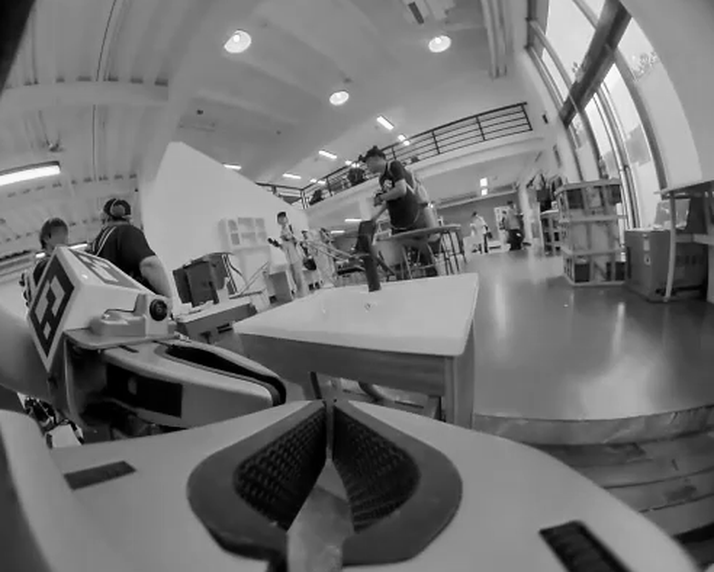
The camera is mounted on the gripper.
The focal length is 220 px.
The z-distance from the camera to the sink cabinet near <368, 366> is 36.0 centimetres.
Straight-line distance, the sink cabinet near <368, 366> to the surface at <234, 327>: 46.3 centimetres.
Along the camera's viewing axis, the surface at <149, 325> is 11.3 centimetres out.
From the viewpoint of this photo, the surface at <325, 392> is 48.4 centimetres away.
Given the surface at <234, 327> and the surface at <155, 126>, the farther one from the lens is the surface at <155, 126>.
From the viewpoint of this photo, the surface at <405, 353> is 31.5 centimetres away.
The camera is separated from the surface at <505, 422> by 60.5 centimetres.
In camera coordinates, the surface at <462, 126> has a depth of 492.7 centimetres.
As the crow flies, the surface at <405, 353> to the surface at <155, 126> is 295.7 centimetres.
